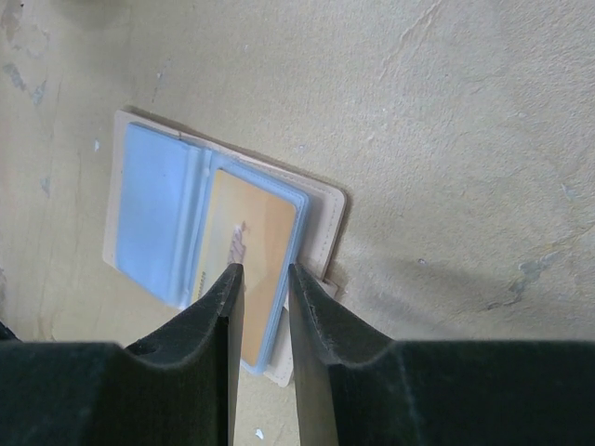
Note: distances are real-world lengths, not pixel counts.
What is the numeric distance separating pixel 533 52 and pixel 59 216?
1.054ft

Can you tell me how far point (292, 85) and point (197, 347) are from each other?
5.38 inches

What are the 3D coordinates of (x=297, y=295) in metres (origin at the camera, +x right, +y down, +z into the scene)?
(0.000, 0.020, 0.112)

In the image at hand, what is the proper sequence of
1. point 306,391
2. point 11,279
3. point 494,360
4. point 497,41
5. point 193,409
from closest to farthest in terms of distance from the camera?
point 494,360 → point 193,409 → point 306,391 → point 497,41 → point 11,279

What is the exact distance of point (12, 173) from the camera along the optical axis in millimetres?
343

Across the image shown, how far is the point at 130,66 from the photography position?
235 millimetres

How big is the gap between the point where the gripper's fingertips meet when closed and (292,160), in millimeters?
59

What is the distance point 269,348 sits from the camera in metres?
0.195

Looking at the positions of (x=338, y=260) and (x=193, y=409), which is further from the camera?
(x=338, y=260)

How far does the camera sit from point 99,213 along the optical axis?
10.89 inches

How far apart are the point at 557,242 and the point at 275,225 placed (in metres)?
0.105

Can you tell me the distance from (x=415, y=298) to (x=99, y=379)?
0.147 metres

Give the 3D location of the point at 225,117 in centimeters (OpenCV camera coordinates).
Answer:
(-3.7, -5.3, 20.2)

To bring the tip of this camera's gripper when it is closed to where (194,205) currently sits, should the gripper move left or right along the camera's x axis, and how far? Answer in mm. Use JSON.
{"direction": "left", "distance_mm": 43}

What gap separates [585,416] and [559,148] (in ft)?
0.404

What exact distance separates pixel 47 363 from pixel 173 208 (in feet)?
0.643

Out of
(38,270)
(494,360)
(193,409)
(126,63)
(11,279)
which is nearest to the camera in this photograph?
(494,360)

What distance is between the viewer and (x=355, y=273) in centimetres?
17.6

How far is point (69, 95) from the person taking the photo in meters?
0.275

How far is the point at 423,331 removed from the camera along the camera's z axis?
164 millimetres

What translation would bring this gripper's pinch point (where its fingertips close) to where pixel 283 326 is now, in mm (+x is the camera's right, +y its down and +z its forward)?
(5, 32, 42)

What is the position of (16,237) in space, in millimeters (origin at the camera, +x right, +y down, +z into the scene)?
(-264, 13, 359)

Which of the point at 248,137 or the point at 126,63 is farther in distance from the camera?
the point at 126,63

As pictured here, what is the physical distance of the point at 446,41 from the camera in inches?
5.68

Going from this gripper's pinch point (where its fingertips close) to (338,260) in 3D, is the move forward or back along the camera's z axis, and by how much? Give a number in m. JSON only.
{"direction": "forward", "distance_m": 0.031}

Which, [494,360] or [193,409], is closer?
[494,360]

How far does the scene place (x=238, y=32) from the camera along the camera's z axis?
19.0 cm
